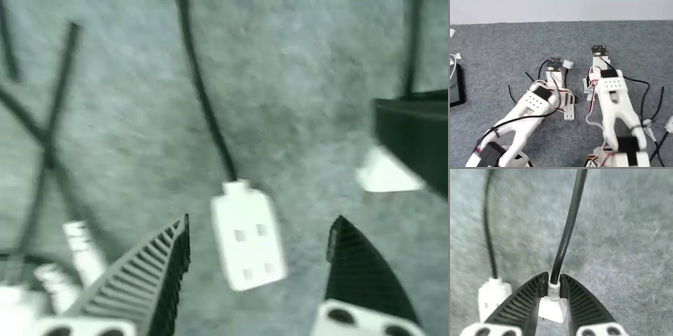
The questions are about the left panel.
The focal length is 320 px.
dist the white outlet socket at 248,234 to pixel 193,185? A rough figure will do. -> About 4cm apart.
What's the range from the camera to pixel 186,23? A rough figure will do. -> 16cm, roughly.
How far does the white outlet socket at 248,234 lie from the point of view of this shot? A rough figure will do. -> Around 17cm.
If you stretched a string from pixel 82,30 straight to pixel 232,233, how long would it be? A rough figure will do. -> About 13cm.
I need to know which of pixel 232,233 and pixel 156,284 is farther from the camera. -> Pixel 232,233, I'd say.
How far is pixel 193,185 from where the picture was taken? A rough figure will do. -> Maybe 17cm.
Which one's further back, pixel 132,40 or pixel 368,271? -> The more distant is pixel 132,40.
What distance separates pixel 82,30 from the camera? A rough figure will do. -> 15cm, roughly.
